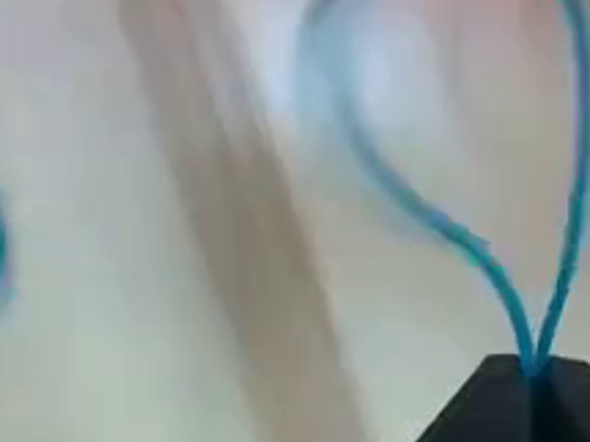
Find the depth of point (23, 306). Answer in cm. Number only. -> 17.4
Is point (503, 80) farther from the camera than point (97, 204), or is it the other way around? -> point (97, 204)
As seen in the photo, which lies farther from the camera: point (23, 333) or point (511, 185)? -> point (23, 333)
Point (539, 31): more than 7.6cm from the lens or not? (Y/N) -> Y
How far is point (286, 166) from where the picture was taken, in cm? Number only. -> 15.7
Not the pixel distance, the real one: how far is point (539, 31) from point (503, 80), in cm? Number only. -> 1.0
